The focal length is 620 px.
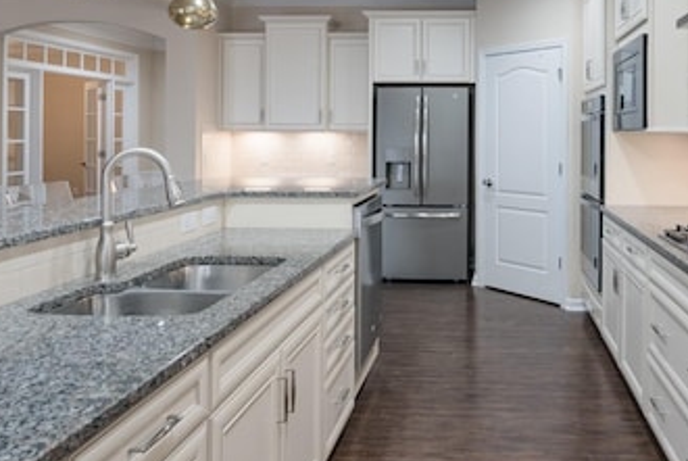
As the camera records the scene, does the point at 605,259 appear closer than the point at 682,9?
No

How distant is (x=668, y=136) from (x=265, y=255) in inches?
102

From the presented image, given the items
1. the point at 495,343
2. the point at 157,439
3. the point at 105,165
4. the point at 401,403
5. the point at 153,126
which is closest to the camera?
the point at 157,439

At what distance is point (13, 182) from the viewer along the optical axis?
6.58 m

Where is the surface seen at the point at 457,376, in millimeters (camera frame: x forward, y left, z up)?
(3476, -648, -794)

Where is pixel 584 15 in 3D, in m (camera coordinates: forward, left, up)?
(4.10, -1.74, 1.56)

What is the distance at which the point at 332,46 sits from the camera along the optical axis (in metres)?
5.89

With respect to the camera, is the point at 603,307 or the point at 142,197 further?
the point at 603,307

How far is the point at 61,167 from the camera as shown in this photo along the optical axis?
7.67 m

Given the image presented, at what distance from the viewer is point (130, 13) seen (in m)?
5.53

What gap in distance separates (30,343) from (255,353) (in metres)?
0.52

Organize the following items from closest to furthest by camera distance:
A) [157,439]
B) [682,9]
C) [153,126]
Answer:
[157,439] → [682,9] → [153,126]

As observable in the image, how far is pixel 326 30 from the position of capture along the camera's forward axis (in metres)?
5.85

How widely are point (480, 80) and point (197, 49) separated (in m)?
2.54

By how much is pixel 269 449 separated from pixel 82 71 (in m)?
6.44

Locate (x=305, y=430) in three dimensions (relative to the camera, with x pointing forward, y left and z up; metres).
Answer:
(2.27, 0.10, -0.67)

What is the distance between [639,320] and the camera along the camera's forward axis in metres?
2.72

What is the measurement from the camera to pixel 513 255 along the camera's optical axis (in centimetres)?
504

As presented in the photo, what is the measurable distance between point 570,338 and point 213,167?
3.75m

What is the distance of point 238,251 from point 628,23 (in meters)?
2.32

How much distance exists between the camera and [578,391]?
3168 mm

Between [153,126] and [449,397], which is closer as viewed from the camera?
[449,397]

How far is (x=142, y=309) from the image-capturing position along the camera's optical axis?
2.09 m
